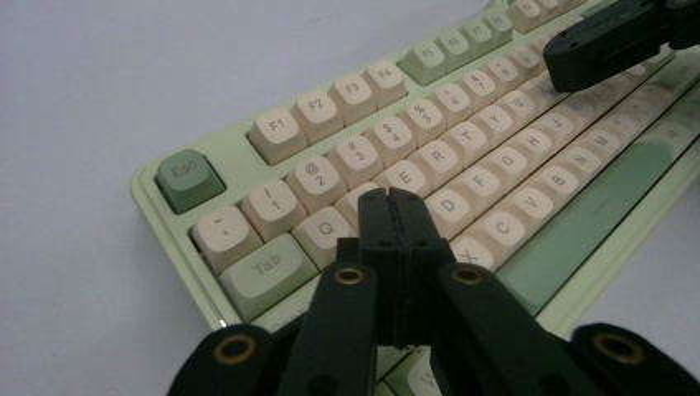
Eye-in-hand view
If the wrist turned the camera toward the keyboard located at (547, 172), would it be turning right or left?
Right

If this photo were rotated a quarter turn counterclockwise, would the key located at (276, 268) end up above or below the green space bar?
Below

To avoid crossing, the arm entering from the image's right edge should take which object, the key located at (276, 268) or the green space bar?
The green space bar

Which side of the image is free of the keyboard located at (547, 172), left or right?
Left

